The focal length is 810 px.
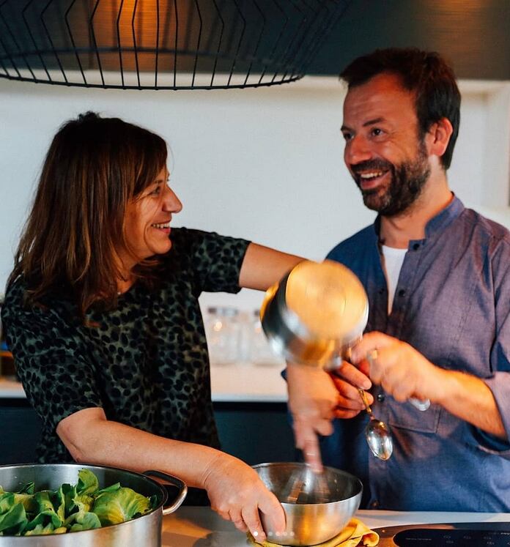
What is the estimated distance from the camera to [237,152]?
10.8ft

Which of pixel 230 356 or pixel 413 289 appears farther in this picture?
pixel 230 356

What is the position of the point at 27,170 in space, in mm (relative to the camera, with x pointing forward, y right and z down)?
(3266, -917, -414)

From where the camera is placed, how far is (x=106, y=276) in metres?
1.71

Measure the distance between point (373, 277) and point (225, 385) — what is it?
1062mm

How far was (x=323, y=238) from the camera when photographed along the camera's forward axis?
3.34 metres

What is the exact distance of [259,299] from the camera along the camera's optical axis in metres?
3.36

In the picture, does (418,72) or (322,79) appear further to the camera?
(322,79)

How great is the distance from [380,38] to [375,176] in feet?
3.32

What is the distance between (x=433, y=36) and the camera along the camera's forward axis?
2719mm

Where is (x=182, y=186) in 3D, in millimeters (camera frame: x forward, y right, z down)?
(3285, -296, -354)

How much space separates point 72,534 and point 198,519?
0.53 meters

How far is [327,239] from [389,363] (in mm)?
1939

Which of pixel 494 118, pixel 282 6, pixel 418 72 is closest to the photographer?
pixel 418 72

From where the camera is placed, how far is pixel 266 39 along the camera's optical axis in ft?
8.75

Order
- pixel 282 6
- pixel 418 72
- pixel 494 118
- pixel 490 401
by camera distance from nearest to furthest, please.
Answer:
pixel 490 401, pixel 418 72, pixel 282 6, pixel 494 118

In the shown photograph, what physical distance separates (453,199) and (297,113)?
4.84ft

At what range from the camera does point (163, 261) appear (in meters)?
1.84

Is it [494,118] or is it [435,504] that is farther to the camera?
[494,118]

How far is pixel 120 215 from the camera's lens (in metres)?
1.72

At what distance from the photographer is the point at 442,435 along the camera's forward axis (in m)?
1.76

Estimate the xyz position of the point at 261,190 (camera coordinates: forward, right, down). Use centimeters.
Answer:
(330, 3, -34)

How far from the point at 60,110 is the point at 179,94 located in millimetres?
481
